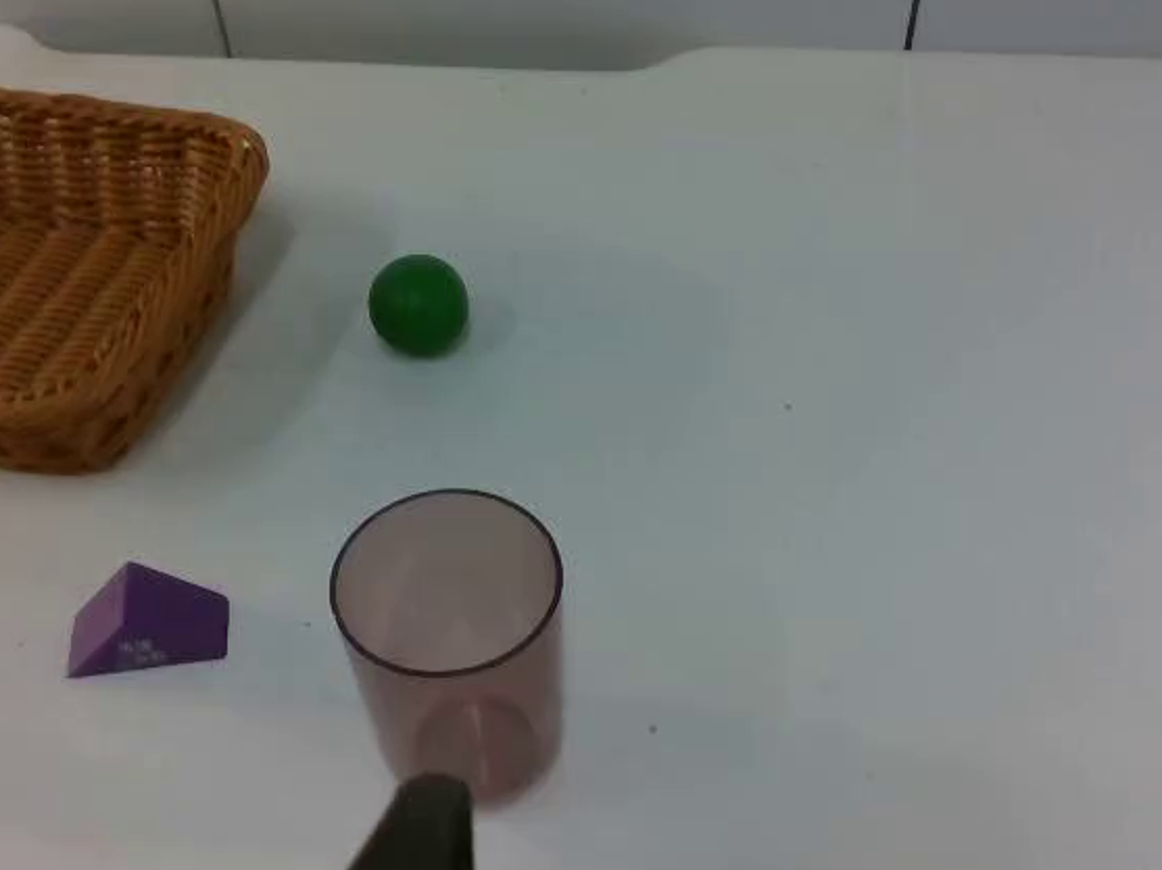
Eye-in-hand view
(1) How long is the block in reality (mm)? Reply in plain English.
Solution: Best guess, 56 millimeters.
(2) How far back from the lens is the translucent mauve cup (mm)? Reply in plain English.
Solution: It's roughly 436 millimeters from the lens.
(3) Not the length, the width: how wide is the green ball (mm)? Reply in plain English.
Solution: About 44 millimeters.
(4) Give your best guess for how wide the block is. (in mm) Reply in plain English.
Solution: I'd put it at 38 millimeters.
